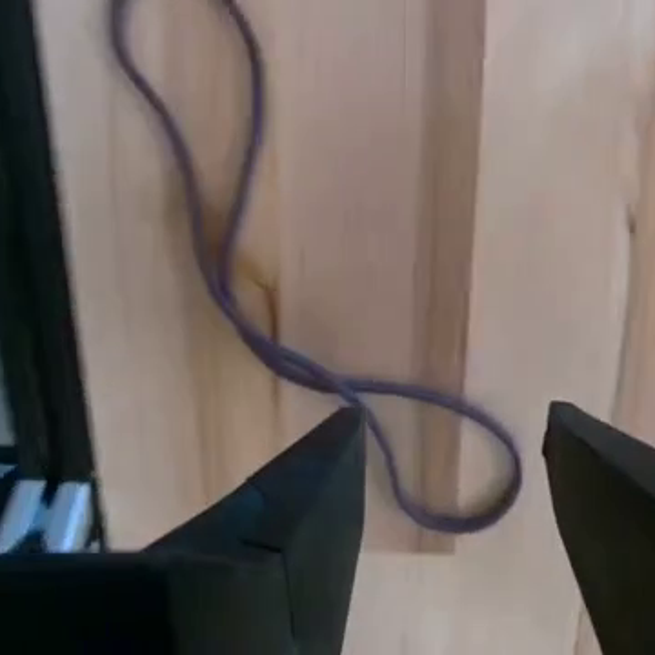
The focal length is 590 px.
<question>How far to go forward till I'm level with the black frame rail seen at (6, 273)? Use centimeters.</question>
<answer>That'd be 3.6 centimeters.</answer>
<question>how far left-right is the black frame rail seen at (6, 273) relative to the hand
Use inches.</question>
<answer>It comes to 4.1 inches to the left.</answer>
